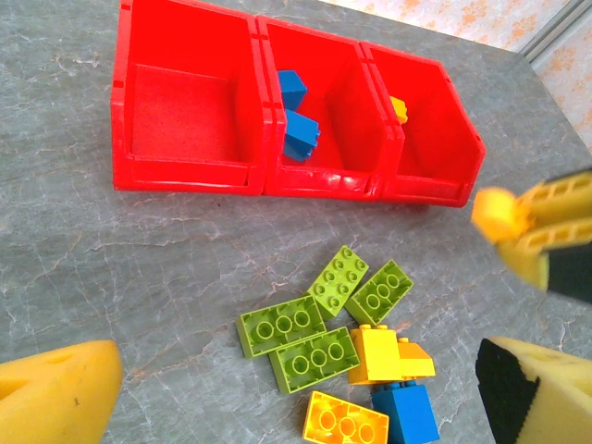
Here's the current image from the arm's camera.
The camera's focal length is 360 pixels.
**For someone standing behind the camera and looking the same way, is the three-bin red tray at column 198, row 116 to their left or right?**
left

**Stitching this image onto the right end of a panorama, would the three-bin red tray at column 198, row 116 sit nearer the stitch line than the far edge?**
yes

